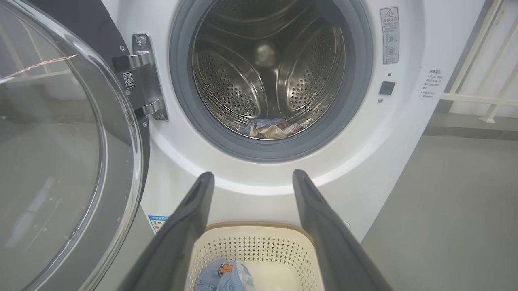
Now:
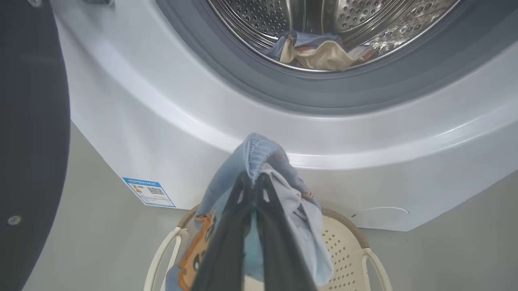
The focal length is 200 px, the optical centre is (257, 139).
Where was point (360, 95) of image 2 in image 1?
[288, 151]
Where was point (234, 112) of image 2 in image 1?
[226, 166]
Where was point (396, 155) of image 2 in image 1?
[319, 182]
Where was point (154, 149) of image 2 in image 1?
[178, 193]
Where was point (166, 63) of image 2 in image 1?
[191, 144]
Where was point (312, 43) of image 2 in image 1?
[265, 125]
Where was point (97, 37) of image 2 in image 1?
[159, 134]
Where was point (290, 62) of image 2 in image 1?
[256, 135]
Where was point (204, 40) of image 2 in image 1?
[210, 132]
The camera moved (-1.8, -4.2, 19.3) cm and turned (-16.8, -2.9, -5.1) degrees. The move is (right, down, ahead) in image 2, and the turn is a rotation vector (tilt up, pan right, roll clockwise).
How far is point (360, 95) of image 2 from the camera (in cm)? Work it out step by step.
In image 1: (288, 151)
Lens distortion: small
Without the rotation = (288, 151) rotated by (16.8, 2.9, 5.1) degrees = (301, 95)
Parallax in x = 301 - 360 = -59 px
Pixels from centre = 301 - 257 = 44 px
Depth = (focal length * move right - pixels from centre * move ahead) / parallax = (200 * (-1.8) - 44 * 19.3) / (-59) = (-360 - 849.2) / (-59) = -1209.2 / (-59) = 20.5 cm
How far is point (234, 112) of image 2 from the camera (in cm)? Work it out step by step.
In image 1: (226, 166)
Lens distortion: small
Without the rotation = (226, 166) rotated by (16.8, 2.9, 5.1) degrees = (237, 105)
Parallax in y = 105 - 112 = -7 px, too small to triangulate
Depth by eye: about 23.3 cm
